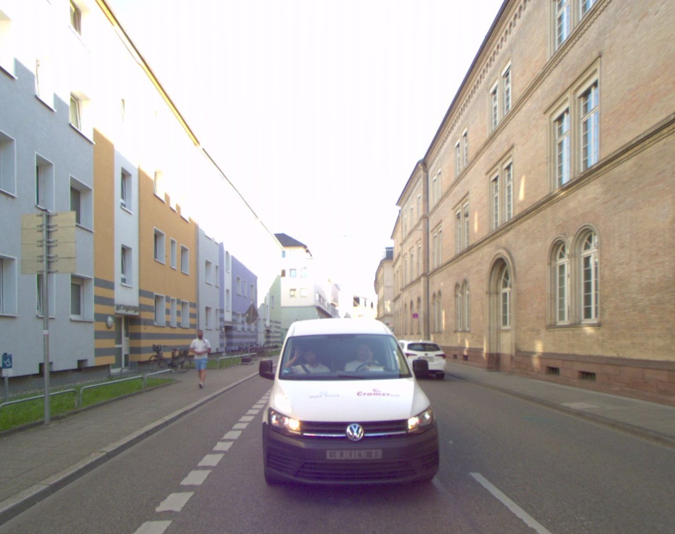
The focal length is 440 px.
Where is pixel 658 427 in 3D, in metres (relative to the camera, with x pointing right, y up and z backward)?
(5.69, -2.87, -7.79)

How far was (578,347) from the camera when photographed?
500 inches

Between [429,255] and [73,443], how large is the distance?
2821 centimetres

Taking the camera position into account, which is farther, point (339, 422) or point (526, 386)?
point (526, 386)

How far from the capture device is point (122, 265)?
15858 mm

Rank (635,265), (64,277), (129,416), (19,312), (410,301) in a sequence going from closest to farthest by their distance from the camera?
(64,277) → (129,416) → (19,312) → (635,265) → (410,301)

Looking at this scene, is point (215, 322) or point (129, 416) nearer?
point (129, 416)

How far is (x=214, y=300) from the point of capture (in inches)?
1041

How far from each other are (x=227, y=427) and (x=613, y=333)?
31.7ft

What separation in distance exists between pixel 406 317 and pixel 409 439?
1432 inches

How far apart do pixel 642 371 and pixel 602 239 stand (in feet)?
11.9

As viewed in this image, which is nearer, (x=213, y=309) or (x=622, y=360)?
(x=622, y=360)

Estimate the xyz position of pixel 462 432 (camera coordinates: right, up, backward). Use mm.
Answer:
(2139, -2864, -7334)

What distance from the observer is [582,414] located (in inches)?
360

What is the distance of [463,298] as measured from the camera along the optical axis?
23831 millimetres

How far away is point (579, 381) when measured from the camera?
12.3m

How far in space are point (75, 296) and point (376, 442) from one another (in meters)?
12.6

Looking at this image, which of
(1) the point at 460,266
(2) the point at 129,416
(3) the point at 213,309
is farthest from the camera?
(3) the point at 213,309

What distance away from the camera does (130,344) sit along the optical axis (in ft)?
52.9

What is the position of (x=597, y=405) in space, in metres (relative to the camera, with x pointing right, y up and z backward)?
(5.99, -3.24, -10.14)

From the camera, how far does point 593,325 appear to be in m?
12.4

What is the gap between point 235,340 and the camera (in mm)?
30733

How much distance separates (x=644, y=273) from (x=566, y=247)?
156 inches
